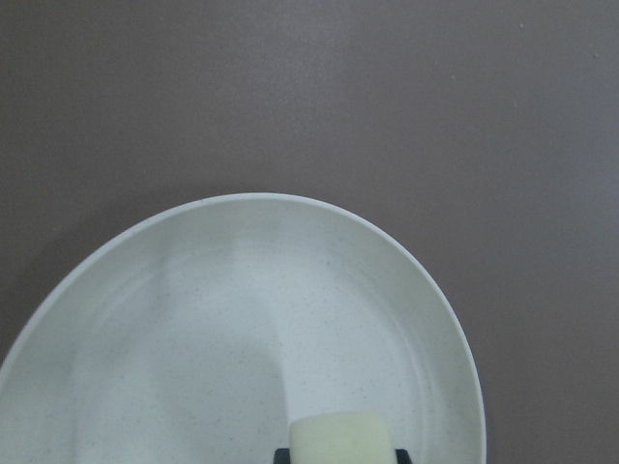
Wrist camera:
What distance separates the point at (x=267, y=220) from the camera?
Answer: 19.9 cm
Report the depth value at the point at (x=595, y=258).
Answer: 30.4 cm
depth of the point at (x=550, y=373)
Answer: 26.7 cm
